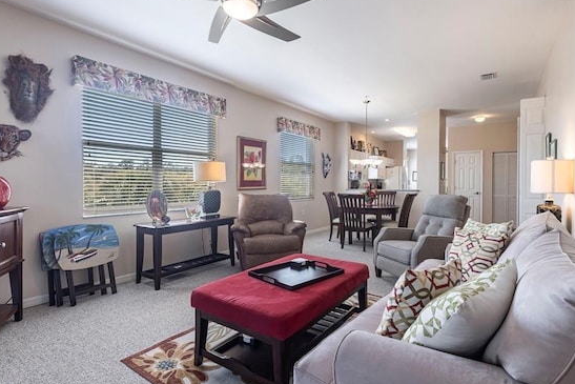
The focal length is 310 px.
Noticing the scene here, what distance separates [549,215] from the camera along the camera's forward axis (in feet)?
6.68

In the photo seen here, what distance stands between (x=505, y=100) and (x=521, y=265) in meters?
5.64

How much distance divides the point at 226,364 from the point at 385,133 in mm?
8390

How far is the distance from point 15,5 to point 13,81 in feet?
2.18

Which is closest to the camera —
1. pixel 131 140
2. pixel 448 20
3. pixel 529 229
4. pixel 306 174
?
pixel 529 229

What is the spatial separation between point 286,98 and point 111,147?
3.10 metres

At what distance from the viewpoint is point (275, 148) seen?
5751 millimetres

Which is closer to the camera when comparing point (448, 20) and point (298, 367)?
point (298, 367)

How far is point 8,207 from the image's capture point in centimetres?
261

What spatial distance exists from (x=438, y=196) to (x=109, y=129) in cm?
390

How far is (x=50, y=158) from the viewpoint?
2.97 metres

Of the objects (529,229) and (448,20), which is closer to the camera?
(529,229)

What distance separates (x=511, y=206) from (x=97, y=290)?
834cm

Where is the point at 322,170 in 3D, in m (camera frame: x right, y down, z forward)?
(0.80, -0.48, 7.07)

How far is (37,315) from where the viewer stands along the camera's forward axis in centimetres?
263

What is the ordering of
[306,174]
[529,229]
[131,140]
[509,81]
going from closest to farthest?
[529,229] < [131,140] < [509,81] < [306,174]

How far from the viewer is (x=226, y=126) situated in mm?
4734

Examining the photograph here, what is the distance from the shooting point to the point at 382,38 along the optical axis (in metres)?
3.24

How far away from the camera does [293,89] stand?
200 inches

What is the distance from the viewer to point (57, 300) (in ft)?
9.19

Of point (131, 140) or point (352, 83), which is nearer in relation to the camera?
point (131, 140)

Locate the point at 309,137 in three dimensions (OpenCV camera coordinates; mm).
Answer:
(477, -1166, 6586)

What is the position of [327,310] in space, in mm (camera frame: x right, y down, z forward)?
(240, 709, 1840)
